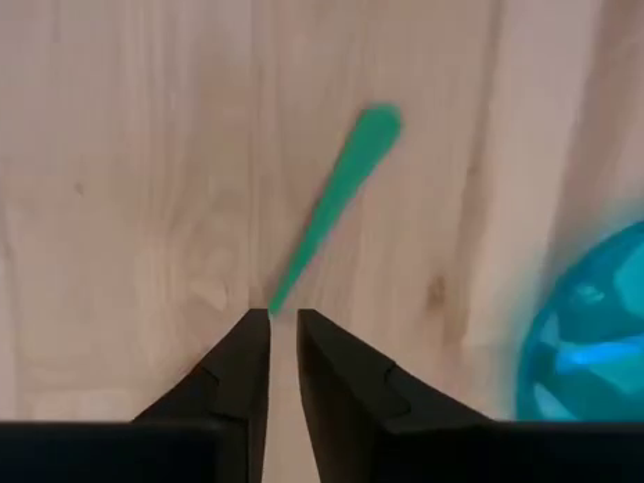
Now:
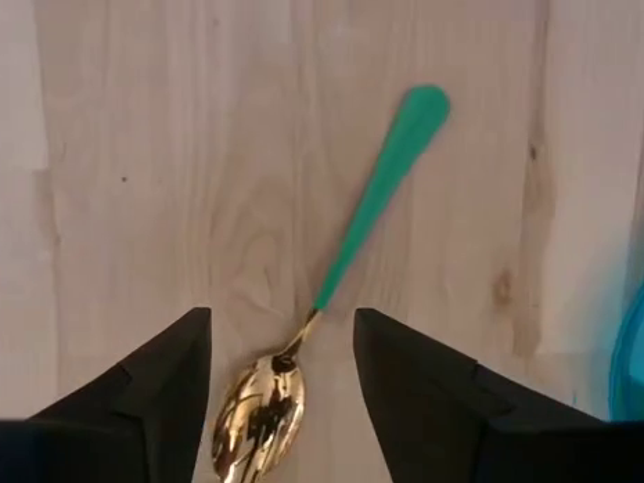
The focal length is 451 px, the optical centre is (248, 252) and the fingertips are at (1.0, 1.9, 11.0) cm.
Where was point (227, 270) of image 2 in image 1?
[185, 276]
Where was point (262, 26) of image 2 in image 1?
[222, 30]
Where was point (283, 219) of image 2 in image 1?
[239, 226]
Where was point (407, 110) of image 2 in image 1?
[362, 129]
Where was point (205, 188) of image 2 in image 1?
[163, 196]
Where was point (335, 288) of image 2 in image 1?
[288, 291]
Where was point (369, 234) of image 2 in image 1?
[321, 242]
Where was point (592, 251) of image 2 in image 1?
[516, 256]
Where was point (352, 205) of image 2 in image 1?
[306, 216]
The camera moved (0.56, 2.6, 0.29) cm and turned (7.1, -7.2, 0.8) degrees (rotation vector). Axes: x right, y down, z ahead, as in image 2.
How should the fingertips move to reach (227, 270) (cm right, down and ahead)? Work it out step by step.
In image 1: (185, 276)
Lens distortion: small
With the camera's turn undone = (185, 276) rotated by (-7.1, 7.2, -0.8) degrees = (242, 333)
Shift in y = 333 - 270 = 63 px
Pixels from centre = 333 - 252 = 81 px
Depth = (focal length * move down - pixels from centre * move ahead) / shift = (451 * 2.6 - 81 * 0.29) / 63 = (1172.6 - 23.49) / 63 = 1149.11 / 63 = 18.2 cm
Right of the camera = (x - centre x) * depth / focal length = (227 - 248) * 18.2 / 451 = -0.8 cm
Down from the camera = (y - centre y) * depth / focal length = (270 - 252) * 18.2 / 451 = 0.7 cm
From the fingertips = (right, down, depth) - fingertips = (-0.8, 0.7, 18.2) - (1.0, 1.9, 11.0) = (-1.8, -1.2, 7.2) cm
Between the fingers? no
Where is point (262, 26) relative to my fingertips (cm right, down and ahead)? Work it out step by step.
In image 1: (222, 30)
Lens distortion: small
With the camera's turn undone = (222, 30) rotated by (-7.1, 7.2, -0.8) degrees = (276, 96)
Shift in y = 96 - 26 = 70 px
Pixels from centre = 96 - 252 = -156 px
Depth = (focal length * move down - pixels from centre * move ahead) / shift = (451 * 2.6 - (-156) * 0.29) / 70 = (1172.6 - (-45.24)) / 70 = 1217.84 / 70 = 17.4 cm
Right of the camera = (x - centre x) * depth / focal length = (262 - 248) * 17.4 / 451 = 0.5 cm
Down from the camera = (y - centre y) * depth / focal length = (26 - 252) * 17.4 / 451 = -8.7 cm
From the fingertips = (right, down, depth) - fingertips = (0.5, -8.7, 17.4) - (1.0, 1.9, 11.0) = (-0.5, -10.6, 6.4) cm
Between the fingers? no
